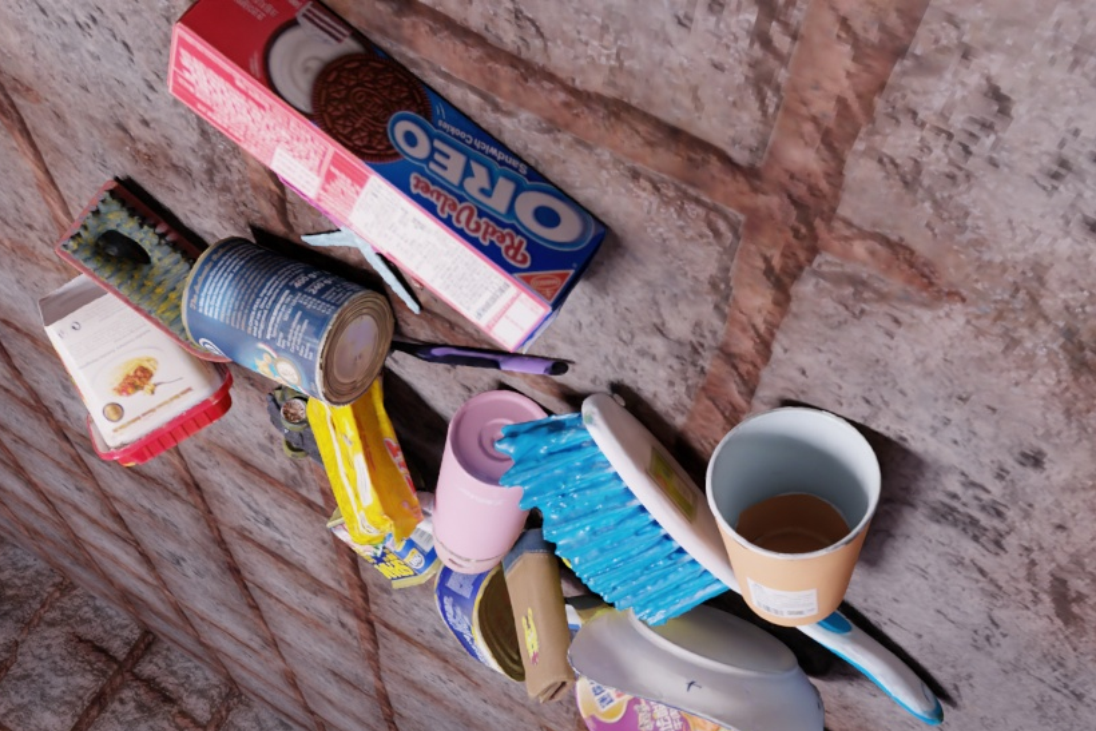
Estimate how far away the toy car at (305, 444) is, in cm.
94.2
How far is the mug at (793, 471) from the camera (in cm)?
61.7
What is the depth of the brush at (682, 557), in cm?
72.0
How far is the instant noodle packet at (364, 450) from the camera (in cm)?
85.0
